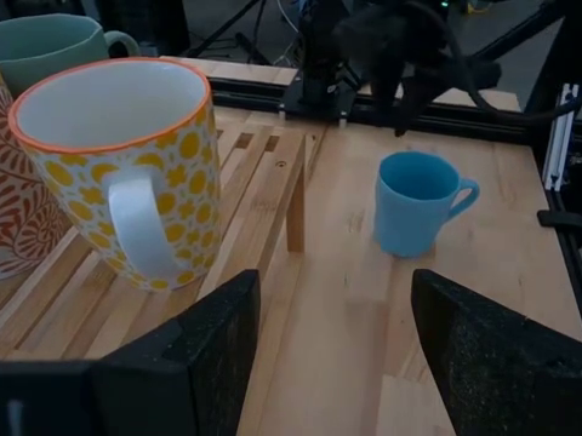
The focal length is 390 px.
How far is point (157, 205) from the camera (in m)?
0.172
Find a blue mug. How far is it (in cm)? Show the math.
Position in the image: (420, 183)
Opposite edges: (375, 237), (447, 161)
Apparent size = sqrt((447 - 375)^2 + (237 - 161)^2) = 105 px
Physical size: about 11.8 cm
Distance = focal length * physical size / apparent size = 390 * 11.8 / 105 = 43.8 cm
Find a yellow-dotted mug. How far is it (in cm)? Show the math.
Position in the image: (113, 120)
Opposite edges: (104, 60), (132, 280)
Apparent size = sqrt((132 - 104)^2 + (280 - 60)^2) = 222 px
Physical size: about 11.7 cm
Distance = focal length * physical size / apparent size = 390 * 11.7 / 222 = 20.6 cm
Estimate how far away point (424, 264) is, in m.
0.460
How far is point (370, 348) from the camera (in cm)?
38.2
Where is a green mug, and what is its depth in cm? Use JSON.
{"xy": [40, 44], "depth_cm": 28.1}
